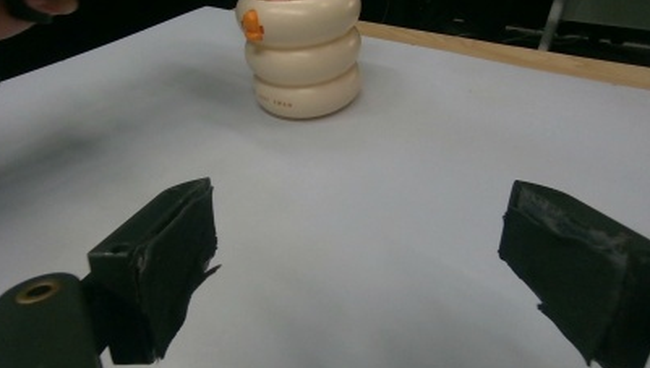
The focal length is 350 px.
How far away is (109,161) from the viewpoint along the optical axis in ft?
0.961

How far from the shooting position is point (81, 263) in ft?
0.705

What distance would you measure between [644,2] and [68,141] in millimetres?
1696

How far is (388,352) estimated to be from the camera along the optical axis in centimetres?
16.4

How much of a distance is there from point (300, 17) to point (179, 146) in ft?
0.483

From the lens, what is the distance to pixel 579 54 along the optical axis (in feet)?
5.119

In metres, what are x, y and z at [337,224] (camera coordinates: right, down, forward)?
(0.008, 0.025, 0.222)

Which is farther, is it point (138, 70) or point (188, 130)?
point (138, 70)

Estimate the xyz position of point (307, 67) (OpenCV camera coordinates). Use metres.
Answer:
(-0.014, -0.091, 0.272)

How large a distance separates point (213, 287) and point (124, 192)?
123 mm

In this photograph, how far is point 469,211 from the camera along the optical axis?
0.221 metres

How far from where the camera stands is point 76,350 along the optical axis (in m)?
0.047

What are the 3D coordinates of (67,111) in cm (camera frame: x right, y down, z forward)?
(-27.3, -7.7, 36.5)

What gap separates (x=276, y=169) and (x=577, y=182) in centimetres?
20.6

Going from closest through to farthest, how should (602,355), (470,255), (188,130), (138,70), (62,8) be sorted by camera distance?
(602,355) < (470,255) < (62,8) < (188,130) < (138,70)

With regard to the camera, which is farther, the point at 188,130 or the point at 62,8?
the point at 188,130

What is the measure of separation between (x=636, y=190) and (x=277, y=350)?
23.7 centimetres

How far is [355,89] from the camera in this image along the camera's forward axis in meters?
0.317

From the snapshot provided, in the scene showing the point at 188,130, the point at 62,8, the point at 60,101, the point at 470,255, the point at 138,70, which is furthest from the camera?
the point at 138,70

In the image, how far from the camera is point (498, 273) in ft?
0.620

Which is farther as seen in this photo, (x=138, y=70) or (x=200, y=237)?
(x=138, y=70)

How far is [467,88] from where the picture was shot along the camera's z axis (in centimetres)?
33.0

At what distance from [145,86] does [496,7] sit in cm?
161.4
